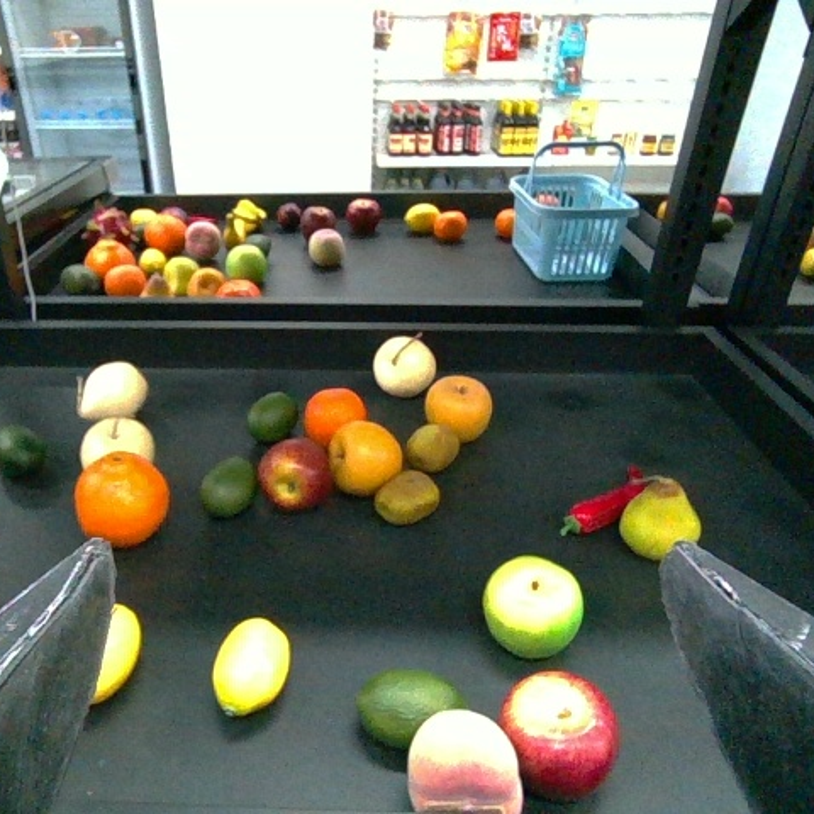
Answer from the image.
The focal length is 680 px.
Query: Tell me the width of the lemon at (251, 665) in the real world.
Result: Approximately 2.4 in
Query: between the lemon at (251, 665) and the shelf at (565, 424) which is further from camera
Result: The shelf
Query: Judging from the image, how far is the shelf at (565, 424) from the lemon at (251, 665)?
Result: Approximately 22.2 in
